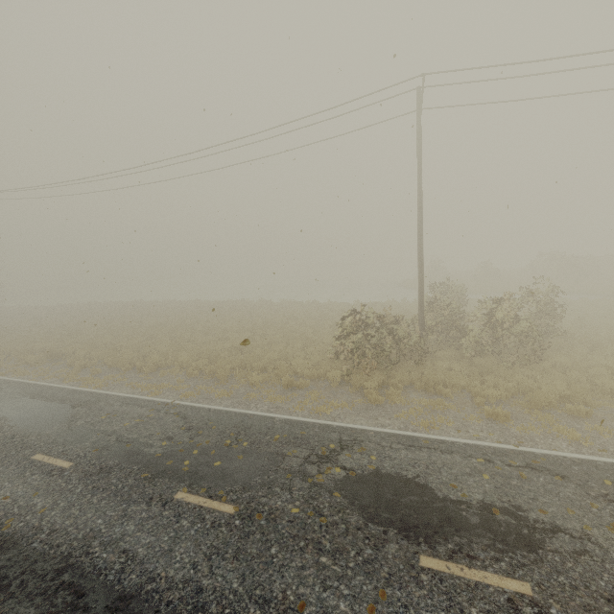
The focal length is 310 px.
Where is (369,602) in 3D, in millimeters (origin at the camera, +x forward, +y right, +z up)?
(4418, 904, -4259)

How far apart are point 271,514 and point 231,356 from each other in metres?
10.1

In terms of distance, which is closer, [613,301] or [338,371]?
[338,371]

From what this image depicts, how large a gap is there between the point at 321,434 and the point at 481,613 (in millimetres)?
4860

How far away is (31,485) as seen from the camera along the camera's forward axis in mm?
7312

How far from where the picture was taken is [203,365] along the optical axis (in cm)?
1457

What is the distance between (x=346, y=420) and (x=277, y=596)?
5200 mm

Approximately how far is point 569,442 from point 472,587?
17.3ft

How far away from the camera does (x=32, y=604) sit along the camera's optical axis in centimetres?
478

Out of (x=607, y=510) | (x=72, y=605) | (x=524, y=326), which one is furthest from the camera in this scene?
(x=524, y=326)

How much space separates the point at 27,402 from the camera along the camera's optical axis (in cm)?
1197

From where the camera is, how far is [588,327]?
1645 centimetres

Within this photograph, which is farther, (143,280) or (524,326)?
(143,280)

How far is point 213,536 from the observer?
18.5 feet

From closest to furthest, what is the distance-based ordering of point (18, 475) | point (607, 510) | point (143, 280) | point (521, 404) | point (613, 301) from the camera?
point (607, 510)
point (18, 475)
point (521, 404)
point (613, 301)
point (143, 280)

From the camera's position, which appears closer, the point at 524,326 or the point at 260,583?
the point at 260,583

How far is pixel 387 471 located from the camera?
6.95 m

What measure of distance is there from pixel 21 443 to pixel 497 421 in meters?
14.0

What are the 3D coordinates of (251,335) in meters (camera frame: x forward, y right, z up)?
(19.38, -3.48, -1.79)

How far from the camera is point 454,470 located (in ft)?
22.5

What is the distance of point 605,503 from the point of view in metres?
5.75
